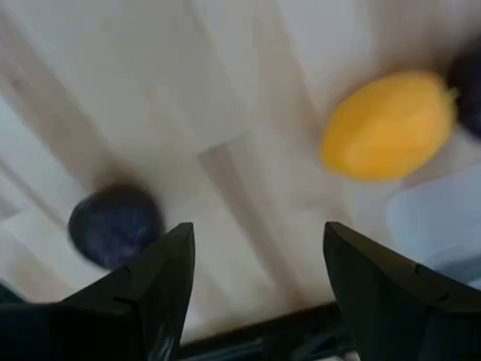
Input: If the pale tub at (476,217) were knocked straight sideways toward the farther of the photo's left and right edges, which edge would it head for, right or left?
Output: left
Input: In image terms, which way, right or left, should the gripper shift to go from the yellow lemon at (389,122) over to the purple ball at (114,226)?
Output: left
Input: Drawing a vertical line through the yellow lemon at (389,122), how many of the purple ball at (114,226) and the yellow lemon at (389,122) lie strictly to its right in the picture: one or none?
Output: none
